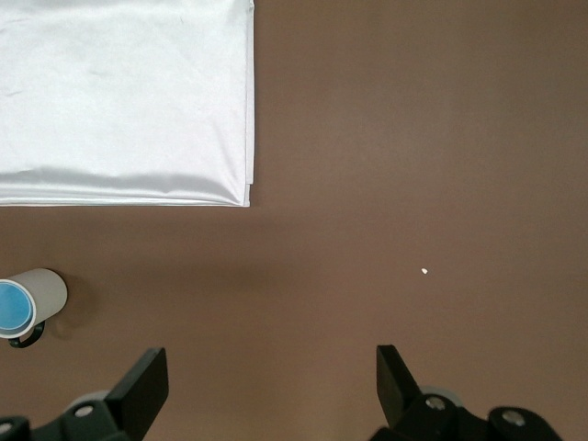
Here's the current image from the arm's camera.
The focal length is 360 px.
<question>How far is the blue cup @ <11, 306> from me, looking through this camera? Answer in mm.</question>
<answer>Around 543 mm</answer>
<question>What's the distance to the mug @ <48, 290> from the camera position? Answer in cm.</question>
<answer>Around 57.9 cm</answer>
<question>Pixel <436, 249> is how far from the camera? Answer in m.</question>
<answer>Around 0.599 m</answer>
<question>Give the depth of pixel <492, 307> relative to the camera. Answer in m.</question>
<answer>Around 0.609 m</answer>
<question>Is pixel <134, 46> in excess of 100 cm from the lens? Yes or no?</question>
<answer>No</answer>
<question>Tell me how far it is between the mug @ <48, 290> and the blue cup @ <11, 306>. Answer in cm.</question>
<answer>Around 5.1 cm</answer>
